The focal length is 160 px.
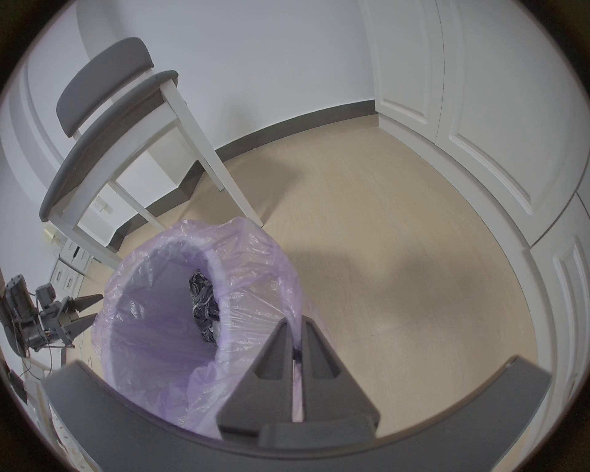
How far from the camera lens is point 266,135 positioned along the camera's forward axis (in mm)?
818

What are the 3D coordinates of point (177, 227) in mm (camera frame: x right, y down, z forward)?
(-127, -9, 148)

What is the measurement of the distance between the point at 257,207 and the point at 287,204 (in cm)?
11.0

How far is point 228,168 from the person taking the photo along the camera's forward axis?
0.807 m

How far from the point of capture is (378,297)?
278mm

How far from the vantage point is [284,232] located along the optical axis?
435mm

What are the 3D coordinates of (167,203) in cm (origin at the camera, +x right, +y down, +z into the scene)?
(-72.3, -18.6, 74.2)

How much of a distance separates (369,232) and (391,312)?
0.186 m

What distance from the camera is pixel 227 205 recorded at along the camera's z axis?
0.598 metres

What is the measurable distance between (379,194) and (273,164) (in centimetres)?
47.1

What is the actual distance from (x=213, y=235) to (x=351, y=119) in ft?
3.374

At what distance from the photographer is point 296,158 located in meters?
0.653

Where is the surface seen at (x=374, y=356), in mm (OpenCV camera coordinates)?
(141, 213, 222)

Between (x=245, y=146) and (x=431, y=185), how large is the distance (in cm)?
92.9

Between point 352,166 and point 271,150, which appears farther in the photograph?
point 271,150

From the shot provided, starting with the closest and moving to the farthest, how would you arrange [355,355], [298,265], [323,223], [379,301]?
[355,355]
[379,301]
[298,265]
[323,223]

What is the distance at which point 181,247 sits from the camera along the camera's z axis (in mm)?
148

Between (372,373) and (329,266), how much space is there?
0.228 meters

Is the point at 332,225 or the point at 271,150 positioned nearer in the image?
the point at 332,225

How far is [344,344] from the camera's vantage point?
0.249 m

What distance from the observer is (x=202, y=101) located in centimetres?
60.1

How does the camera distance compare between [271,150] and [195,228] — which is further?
[271,150]

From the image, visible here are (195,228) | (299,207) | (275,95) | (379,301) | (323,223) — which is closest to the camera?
(195,228)
